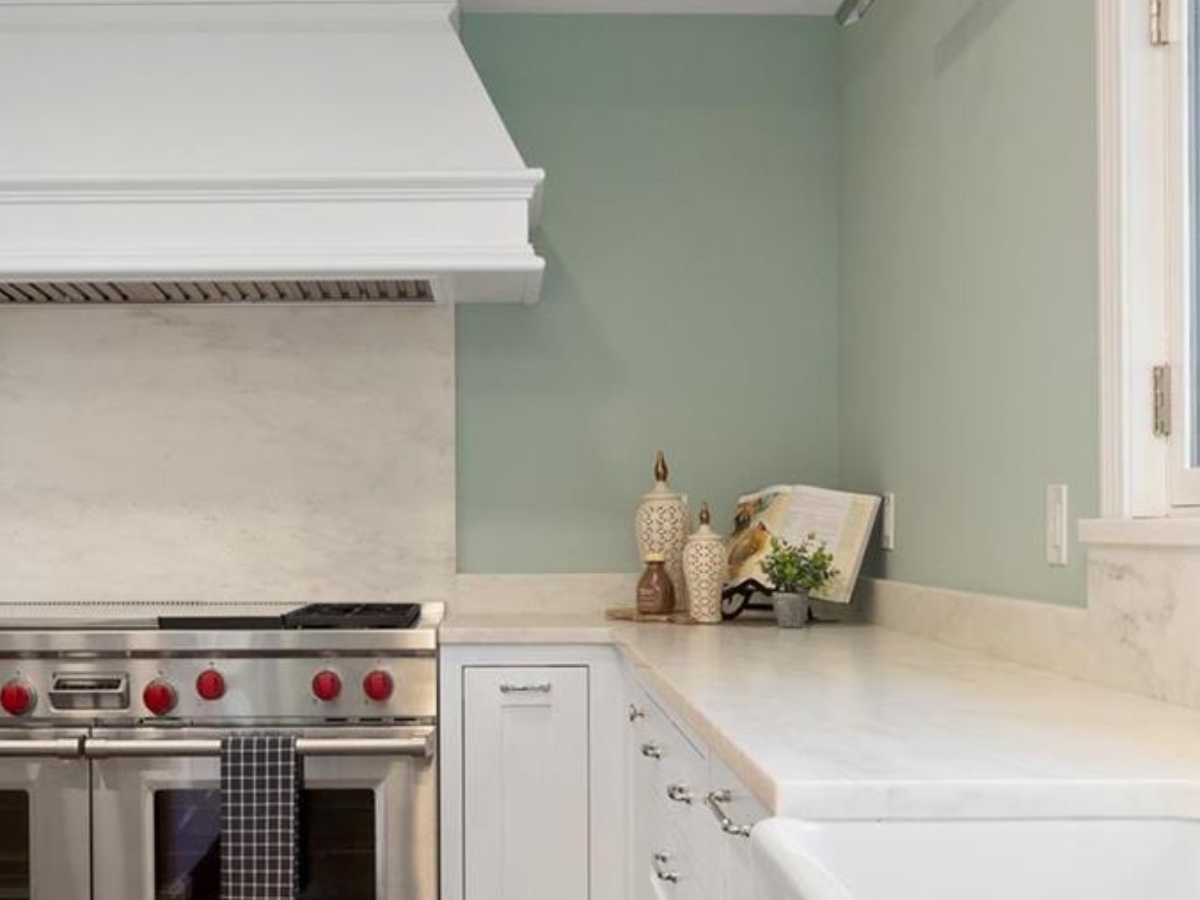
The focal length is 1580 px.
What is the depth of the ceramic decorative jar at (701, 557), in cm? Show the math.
Edges: (705, 504), (705, 624)
Actual size ≈ 27.9 cm
Apparent size = 624 − 504 = 120 px
Depth = focal length × actual size ÷ apparent size = 1580 × 27.9 ÷ 120 = 367.4 cm
